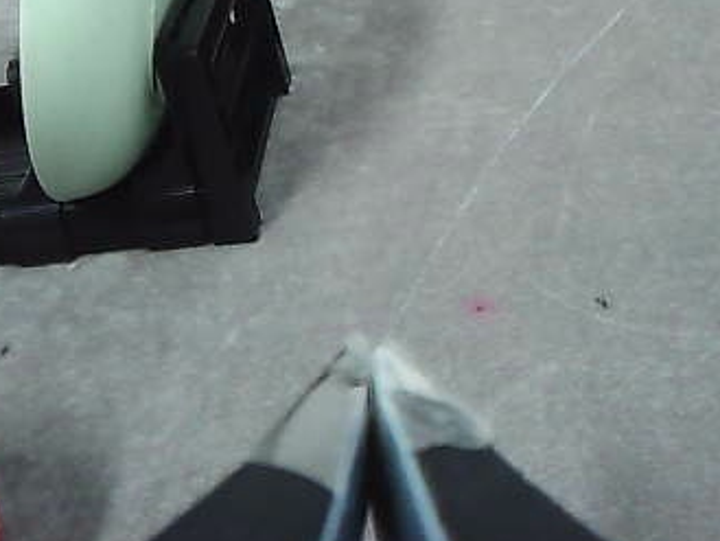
**Please estimate how far the spot at pixel <316, 5> lies from the spot at pixel <18, 355>. [cm]**
The actual distance between the spot at pixel <316, 5> and the spot at pixel <18, 355> is close to 25.5 cm.

**Camera-to-spot at pixel <18, 355> range (cm)?**
The spot at pixel <18, 355> appears at a camera distance of 33.7 cm.

**What's the depth to the spot at pixel <93, 272> (cm)?**
Relative to the camera, the spot at pixel <93, 272> sits at a depth of 36.6 cm.

**Estimate how far the spot at pixel <246, 487> lies from the spot at pixel <75, 71> in the physical scene. [cm]**
In the real scene, the spot at pixel <75, 71> and the spot at pixel <246, 487> are separated by 21.6 cm, point to point.

